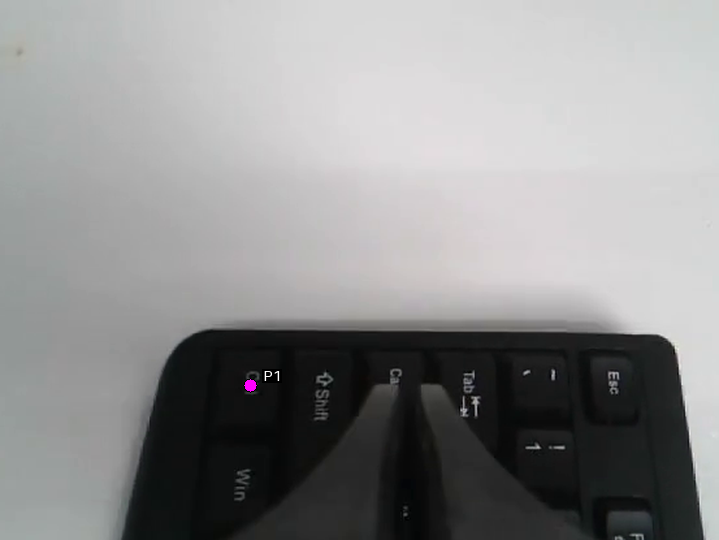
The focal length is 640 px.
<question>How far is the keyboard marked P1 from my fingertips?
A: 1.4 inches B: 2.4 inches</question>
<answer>B</answer>
